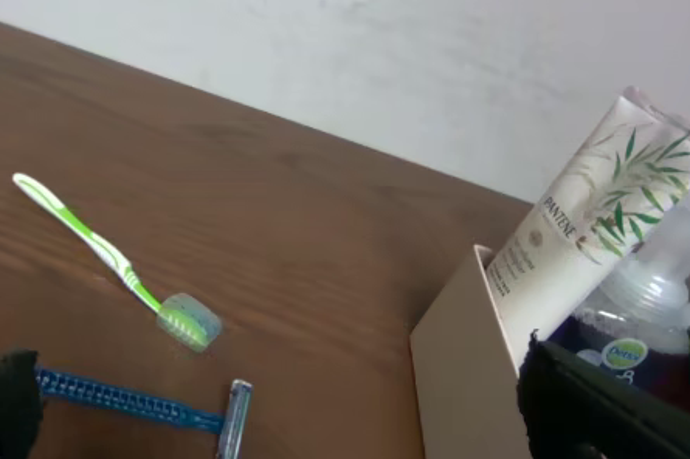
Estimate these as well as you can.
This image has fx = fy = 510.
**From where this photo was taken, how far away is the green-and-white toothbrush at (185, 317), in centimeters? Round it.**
Roughly 30 cm

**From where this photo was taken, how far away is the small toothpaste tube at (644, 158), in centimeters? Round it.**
Roughly 23 cm

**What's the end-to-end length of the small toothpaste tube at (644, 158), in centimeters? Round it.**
Roughly 13 cm

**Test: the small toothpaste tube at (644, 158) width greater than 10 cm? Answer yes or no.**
No

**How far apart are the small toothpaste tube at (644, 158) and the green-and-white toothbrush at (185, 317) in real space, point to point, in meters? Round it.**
Roughly 0.25 m

